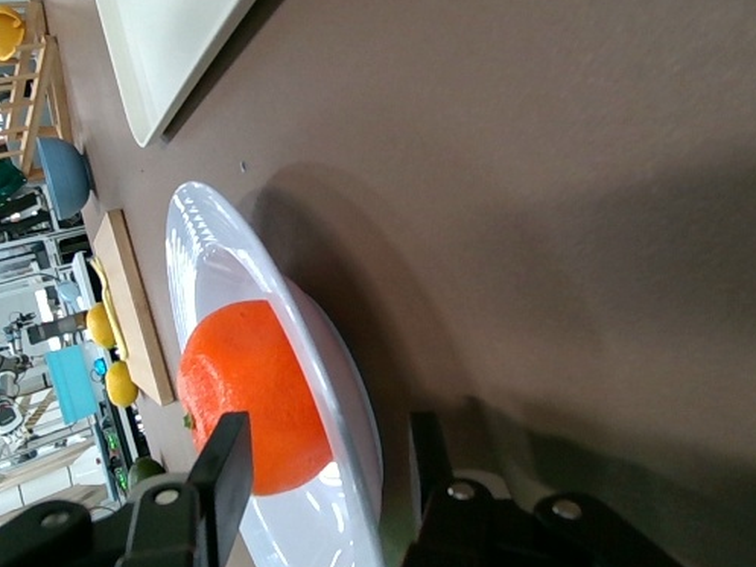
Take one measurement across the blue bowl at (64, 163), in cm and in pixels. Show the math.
Actual span ~ 12.1 cm
Edges: (57, 139), (77, 214)
Apparent span = sqrt((77 - 57)**2 + (214 - 139)**2) = 78 px
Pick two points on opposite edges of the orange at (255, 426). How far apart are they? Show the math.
Actual span ~ 7.0 cm
Edges: (214, 314), (280, 492)
Apparent span = sqrt((280 - 214)**2 + (492 - 314)**2) = 190 px
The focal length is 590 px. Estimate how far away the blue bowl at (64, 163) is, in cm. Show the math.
Depth = focal length * actual span / apparent span = 590 * 12.1 / 78 = 91.5 cm
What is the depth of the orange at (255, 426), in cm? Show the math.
Depth = focal length * actual span / apparent span = 590 * 7.0 / 190 = 21.7 cm
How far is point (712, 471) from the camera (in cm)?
10.8
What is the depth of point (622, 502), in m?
0.129
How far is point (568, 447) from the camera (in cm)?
14.0
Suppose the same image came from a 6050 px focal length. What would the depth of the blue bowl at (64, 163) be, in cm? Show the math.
Depth = focal length * actual span / apparent span = 6050 * 12.1 / 78 = 938.5 cm
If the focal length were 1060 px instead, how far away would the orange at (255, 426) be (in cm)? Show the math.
Depth = focal length * actual span / apparent span = 1060 * 7.0 / 190 = 39.1 cm
